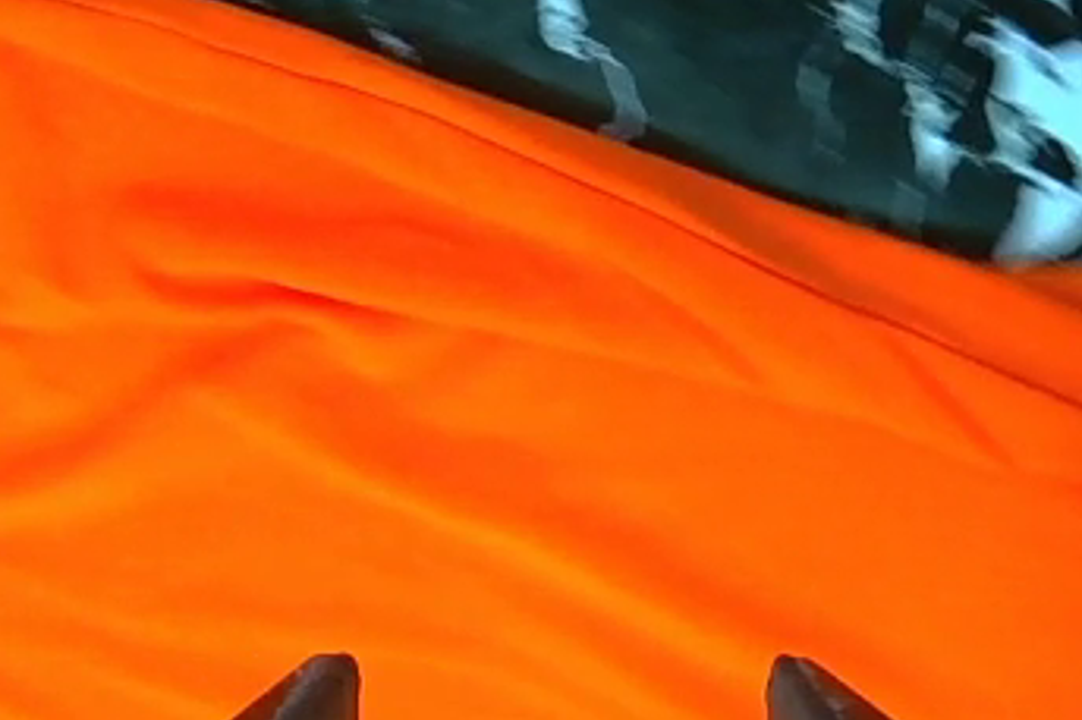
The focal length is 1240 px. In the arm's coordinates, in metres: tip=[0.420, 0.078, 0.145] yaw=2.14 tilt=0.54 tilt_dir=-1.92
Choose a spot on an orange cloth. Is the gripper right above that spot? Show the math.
Orange cloth: at (67, 347)
Spot straight below the gripper: (773, 357)
Gap right in the image ≈ -0.187 m
Gap up in the image ≈ -0.017 m
Image right, in the arm's axes = (cos(yaw), sin(yaw)) = (cos(2.14), sin(2.14)) = (-0.539, 0.842)
Image up, in the arm's axes = (-sin(yaw), cos(yaw)) = (-0.842, -0.539)
Move = gap right * image right + gap up * image up = -0.187 * (-0.539, 0.842) + (-0.017) * (-0.842, -0.539) = (0.115, -0.148) m
New position = tip + move = (0.420, 0.078) + (0.115, -0.148) = (0.535, -0.070) m
Length of the move = sqrt(0.115^2 + (-0.148)^2) = 0.187 m
Lined up (within 0.02 m)? 0.187 >= 0.02, so no
